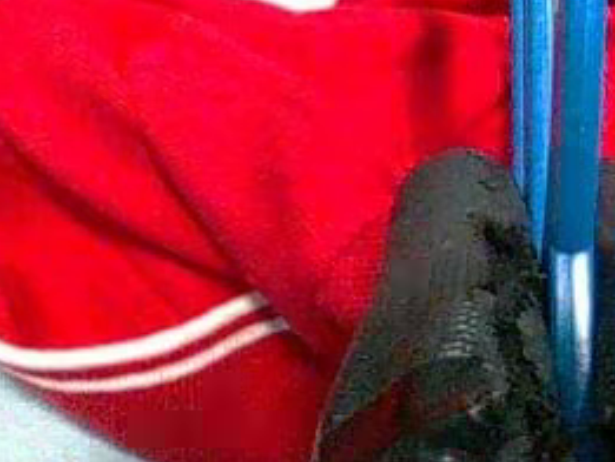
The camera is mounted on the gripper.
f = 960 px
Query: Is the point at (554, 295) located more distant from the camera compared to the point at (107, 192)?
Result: No
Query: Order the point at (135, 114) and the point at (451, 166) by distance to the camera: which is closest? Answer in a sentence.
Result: The point at (451, 166) is nearer the lens.
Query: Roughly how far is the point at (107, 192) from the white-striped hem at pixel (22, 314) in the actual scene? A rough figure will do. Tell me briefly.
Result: Roughly 2 centimeters in a straight line.
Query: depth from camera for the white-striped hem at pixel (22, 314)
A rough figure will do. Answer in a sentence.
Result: It's 16 centimeters away.
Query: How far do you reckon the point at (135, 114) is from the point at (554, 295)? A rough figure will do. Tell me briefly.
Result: 10 centimeters or so.
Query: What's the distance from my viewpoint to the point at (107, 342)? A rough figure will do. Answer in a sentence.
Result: It's roughly 16 centimeters from the lens.
